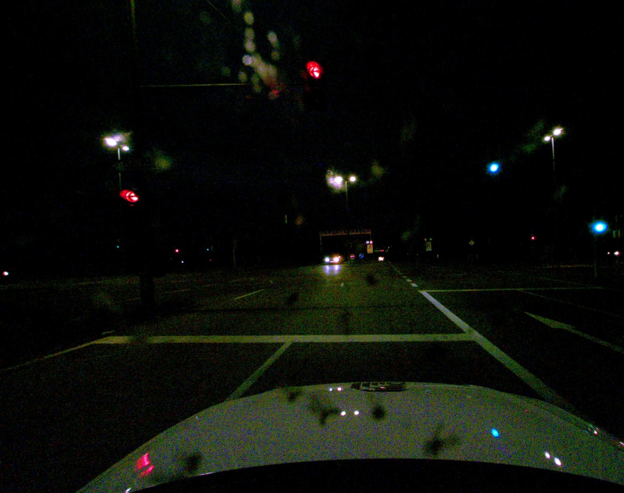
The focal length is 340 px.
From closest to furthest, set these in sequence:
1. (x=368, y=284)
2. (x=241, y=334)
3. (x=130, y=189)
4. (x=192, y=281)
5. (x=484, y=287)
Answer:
(x=241, y=334), (x=130, y=189), (x=484, y=287), (x=368, y=284), (x=192, y=281)

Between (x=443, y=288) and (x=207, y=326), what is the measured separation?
9618 mm

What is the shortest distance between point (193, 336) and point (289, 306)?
385 cm

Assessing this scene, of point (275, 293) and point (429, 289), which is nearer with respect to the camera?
point (429, 289)

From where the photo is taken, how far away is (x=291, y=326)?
7.38m

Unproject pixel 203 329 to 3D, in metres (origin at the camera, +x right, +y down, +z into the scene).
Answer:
(-2.25, 1.74, 7.66)

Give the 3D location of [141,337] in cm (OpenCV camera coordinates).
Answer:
(-323, 174, 720)

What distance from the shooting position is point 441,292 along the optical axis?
477 inches

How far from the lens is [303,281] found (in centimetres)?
1992

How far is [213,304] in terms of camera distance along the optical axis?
1166cm

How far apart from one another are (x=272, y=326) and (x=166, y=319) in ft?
9.87

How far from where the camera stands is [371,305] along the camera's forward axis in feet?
32.5

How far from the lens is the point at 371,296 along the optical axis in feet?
38.8

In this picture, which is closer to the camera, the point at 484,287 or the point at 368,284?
the point at 484,287

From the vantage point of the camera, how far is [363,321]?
7538mm

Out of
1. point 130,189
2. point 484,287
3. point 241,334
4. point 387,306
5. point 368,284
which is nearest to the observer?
point 241,334

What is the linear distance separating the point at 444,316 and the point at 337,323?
259 cm

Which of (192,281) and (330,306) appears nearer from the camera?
(330,306)

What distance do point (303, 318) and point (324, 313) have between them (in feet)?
2.55

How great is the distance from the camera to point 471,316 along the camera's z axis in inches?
295

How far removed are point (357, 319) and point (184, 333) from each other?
11.8ft

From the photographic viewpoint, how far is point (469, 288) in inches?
522

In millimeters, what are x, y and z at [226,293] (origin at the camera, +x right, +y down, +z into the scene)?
(-3490, 1974, 15032)
